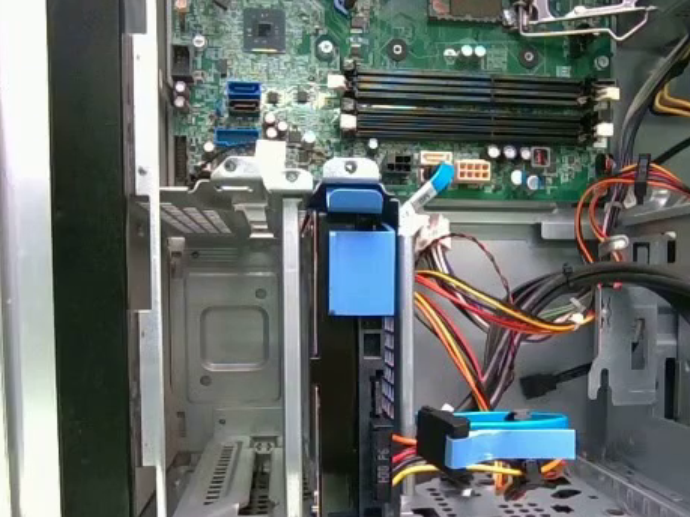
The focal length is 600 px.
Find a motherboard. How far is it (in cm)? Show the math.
Position in the image: (382, 54)
Opposite edges: (170, 75), (609, 75)
Size in pixels = 609 - 170 = 439 px
Actual size ≈ 24.0 cm
Depth = focal length · actual size / size in pixels = 600 · 24.0 / 439 = 32.8 cm
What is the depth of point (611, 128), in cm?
31.5
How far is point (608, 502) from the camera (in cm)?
27.4
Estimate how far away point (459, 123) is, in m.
0.320
